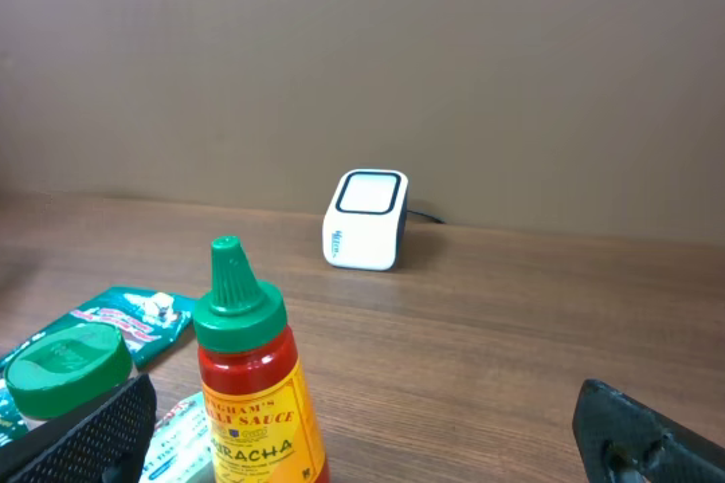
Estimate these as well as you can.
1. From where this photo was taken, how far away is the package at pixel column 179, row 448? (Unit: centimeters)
26.1
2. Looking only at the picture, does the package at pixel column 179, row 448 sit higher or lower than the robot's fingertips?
Lower
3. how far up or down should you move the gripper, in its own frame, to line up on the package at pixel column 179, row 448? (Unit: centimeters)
15.2 down
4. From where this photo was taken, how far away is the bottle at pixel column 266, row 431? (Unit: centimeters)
19.7
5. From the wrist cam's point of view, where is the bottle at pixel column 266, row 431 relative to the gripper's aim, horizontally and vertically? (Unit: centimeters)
4.5 left, then 9.0 down
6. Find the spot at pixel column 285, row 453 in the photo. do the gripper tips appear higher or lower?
Higher
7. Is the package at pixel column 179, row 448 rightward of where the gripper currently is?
No
